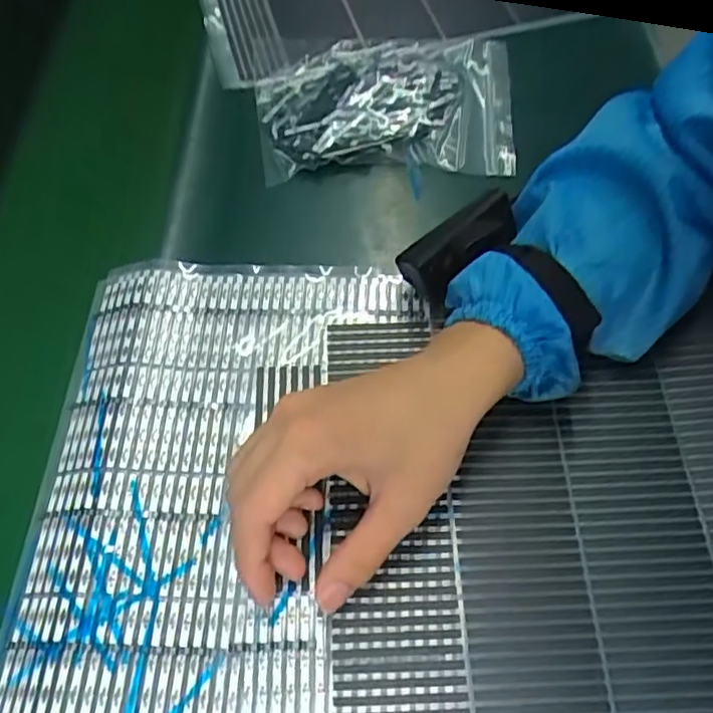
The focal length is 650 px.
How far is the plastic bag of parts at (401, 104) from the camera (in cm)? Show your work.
Edges: (257, 115), (510, 105)
True size ≈ 19.0 cm
Apparent size = sqrt((510 - 257)^2 + (115 - 105)^2) = 253 px
Depth = focal length * true size / apparent size = 650 * 19.0 / 253 = 48.8 cm
